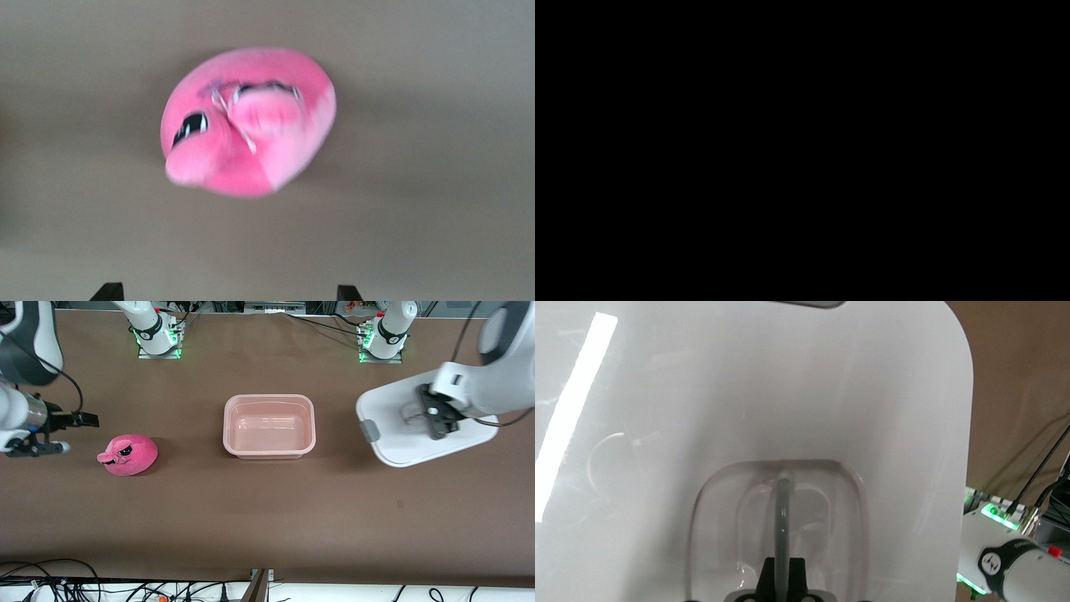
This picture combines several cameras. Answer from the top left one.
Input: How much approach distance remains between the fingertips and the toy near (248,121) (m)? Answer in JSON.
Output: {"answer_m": 0.10}
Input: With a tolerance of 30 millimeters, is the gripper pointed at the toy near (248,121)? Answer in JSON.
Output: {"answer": false}
